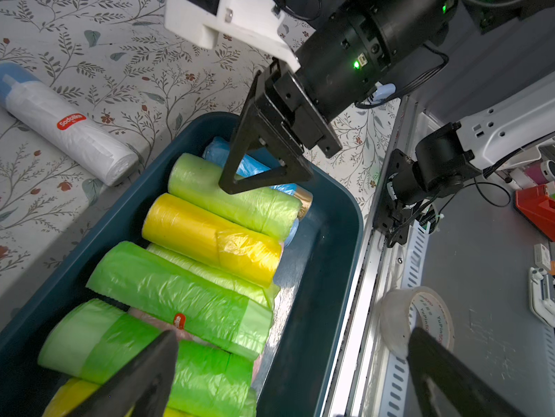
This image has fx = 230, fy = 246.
Prompt: Pixel (316, 89) or pixel (61, 141), which one's closer? Tell me briefly.
Response: That would be pixel (316, 89).

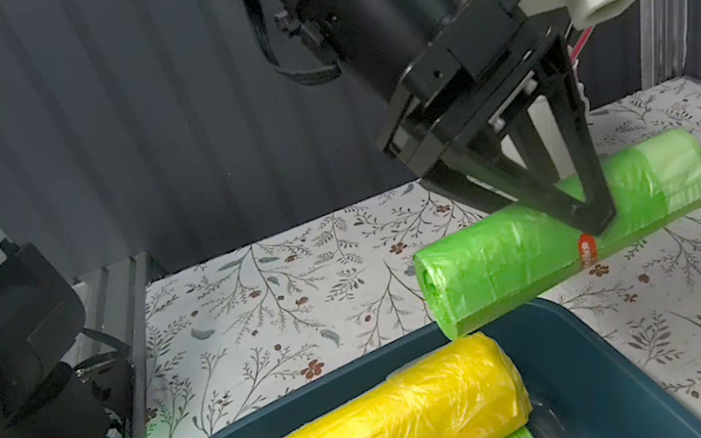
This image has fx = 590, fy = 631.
Prompt: Pixel (590, 250) or pixel (68, 327), which one's closer? Tell me briefly.
Response: That would be pixel (590, 250).

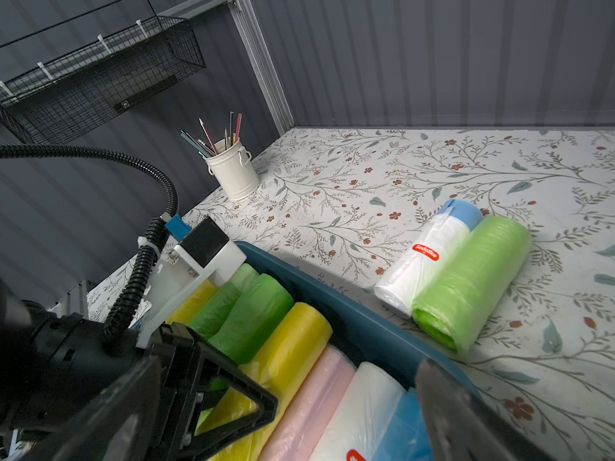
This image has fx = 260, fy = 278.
Prompt: Pixel (258, 292) or pixel (218, 50), which one's closer? Tell me briefly.
Response: That would be pixel (258, 292).

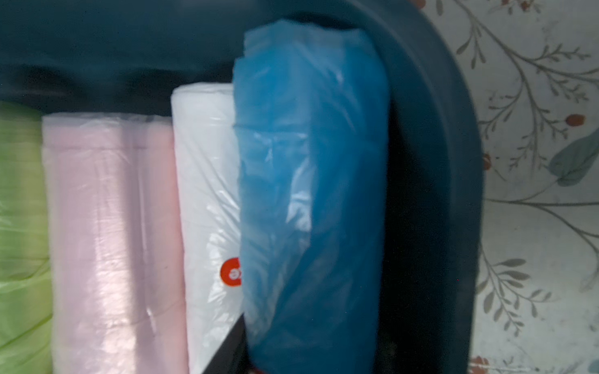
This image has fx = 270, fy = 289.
Prompt: Pixel (568, 327) or pixel (585, 29), which one's closer? Tell me briefly.
Response: That would be pixel (585, 29).

